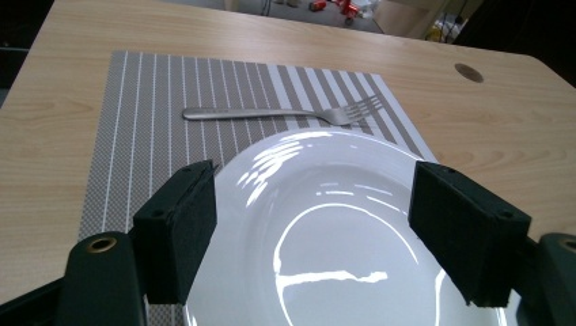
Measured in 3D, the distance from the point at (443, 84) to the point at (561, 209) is 20.2 cm.
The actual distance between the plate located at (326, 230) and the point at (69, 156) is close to 18.5 cm.
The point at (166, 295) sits 6.9 cm from the camera.
